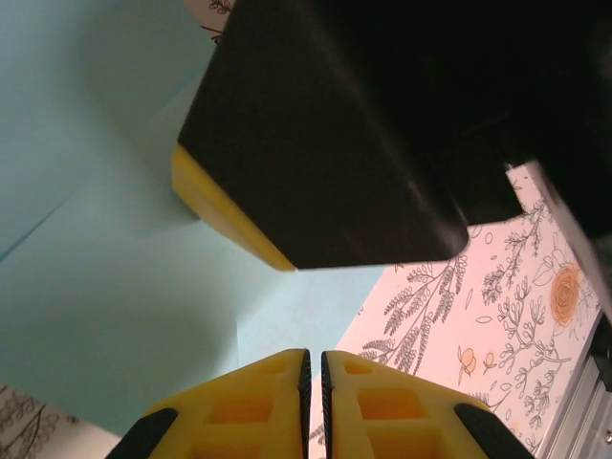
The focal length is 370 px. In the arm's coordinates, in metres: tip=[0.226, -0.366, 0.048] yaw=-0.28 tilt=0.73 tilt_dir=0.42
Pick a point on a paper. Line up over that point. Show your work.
Paper: pixel (491, 324)
Going straight down, the gripper lands at: (259, 336)
Gap right in the picture ≈ 0.135 m
Gap up in the picture ≈ -0.018 m, after correcting for the viewing angle (in raw pixels, the point is above the landing spot)
Picture right, in the arm's axes = (cos(yaw), sin(yaw)) = (cos(-0.28), sin(-0.28)) = (0.961, -0.276)
Picture up, in the arm's axes = (-sin(yaw), cos(yaw)) = (0.276, 0.961)
Move = gap right · picture right + gap up · picture up = 0.135 · (0.961, -0.276) + (-0.018) · (0.276, 0.961) = (0.125, -0.055) m
New position = tip + move = (0.226, -0.366) + (0.125, -0.055) = (0.351, -0.421) m
Distance to move = √(0.125² + (-0.055)²) = 0.137 m
Lined up to begin with (within 0.02 m)? 0.137 ≥ 0.02, so no
